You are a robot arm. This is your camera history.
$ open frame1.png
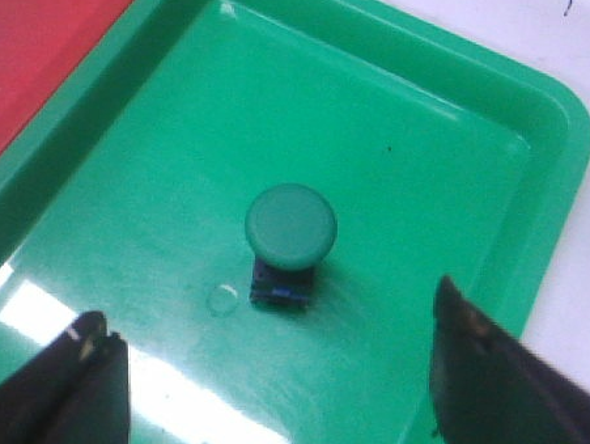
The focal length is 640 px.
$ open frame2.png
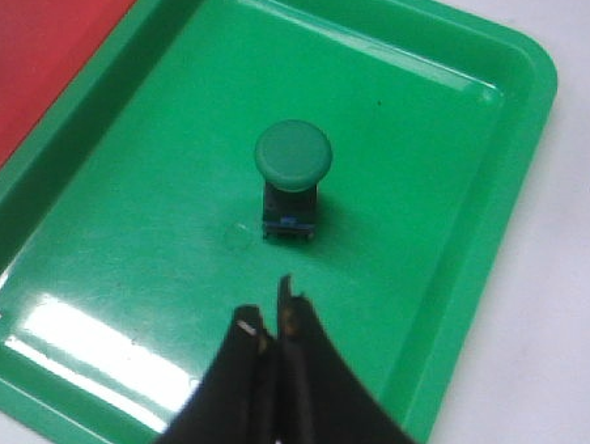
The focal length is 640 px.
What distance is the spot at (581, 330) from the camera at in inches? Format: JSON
{"estimate_in": 14.2}
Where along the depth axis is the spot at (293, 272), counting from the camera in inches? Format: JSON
{"estimate_in": 14.3}
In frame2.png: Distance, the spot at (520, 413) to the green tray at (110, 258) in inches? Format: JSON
{"estimate_in": 9.1}
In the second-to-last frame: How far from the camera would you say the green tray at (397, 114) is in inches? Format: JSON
{"estimate_in": 14.9}
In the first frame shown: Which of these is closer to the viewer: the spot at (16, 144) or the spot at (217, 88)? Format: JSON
{"estimate": "spot at (16, 144)"}
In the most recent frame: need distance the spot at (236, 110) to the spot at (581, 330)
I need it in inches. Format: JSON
{"estimate_in": 9.2}
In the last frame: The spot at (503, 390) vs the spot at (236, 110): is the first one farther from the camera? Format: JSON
{"estimate": false}
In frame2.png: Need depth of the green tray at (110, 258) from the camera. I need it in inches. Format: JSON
{"estimate_in": 14.3}
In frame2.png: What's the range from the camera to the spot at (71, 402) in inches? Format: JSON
{"estimate_in": 12.7}
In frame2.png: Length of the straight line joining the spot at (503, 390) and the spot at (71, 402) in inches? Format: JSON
{"estimate_in": 8.6}
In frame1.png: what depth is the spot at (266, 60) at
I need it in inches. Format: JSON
{"estimate_in": 15.2}
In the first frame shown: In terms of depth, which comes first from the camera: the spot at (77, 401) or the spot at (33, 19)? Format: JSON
{"estimate": "spot at (77, 401)"}
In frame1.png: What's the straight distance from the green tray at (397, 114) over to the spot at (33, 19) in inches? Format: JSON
{"estimate_in": 9.0}
